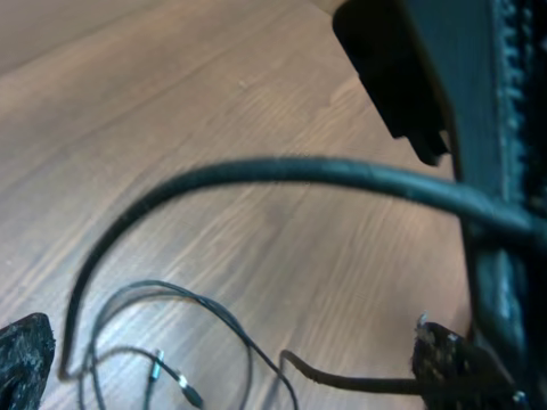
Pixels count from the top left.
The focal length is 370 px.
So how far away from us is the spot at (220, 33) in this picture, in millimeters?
700
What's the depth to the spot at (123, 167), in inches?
19.2
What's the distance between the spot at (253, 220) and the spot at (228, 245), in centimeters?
5.5
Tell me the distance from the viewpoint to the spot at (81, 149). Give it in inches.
18.9
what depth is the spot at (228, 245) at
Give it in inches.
19.1
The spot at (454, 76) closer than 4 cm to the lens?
no
